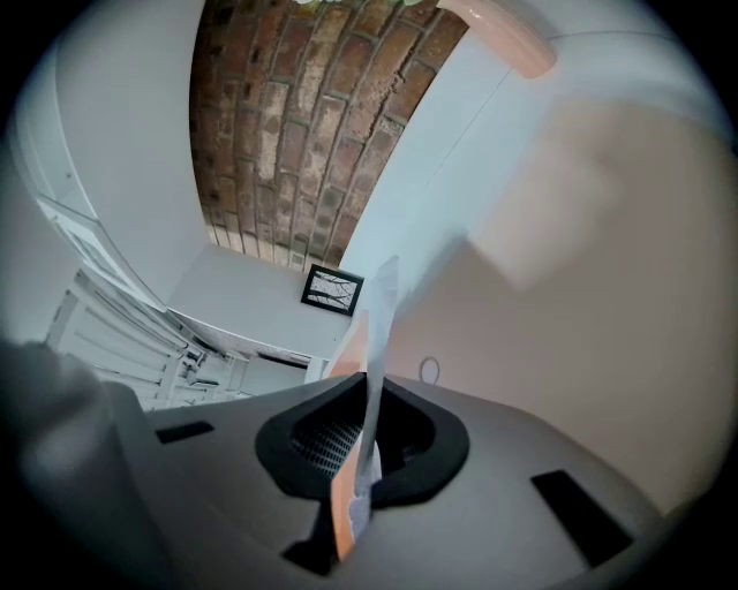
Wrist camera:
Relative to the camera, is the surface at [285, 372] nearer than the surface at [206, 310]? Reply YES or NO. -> NO
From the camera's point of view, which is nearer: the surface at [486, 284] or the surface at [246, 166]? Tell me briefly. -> The surface at [486, 284], it seems.
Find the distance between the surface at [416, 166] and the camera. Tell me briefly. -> Maybe 25.5 cm.
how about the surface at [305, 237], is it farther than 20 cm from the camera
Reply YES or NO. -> YES
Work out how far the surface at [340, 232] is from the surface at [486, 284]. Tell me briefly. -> Approximately 43.3 cm.
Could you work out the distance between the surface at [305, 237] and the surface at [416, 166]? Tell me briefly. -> Somewhere around 38.1 cm.
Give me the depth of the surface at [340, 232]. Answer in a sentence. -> That's 48.5 cm.
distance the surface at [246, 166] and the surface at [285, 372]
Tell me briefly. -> Somewhere around 241.8 cm.
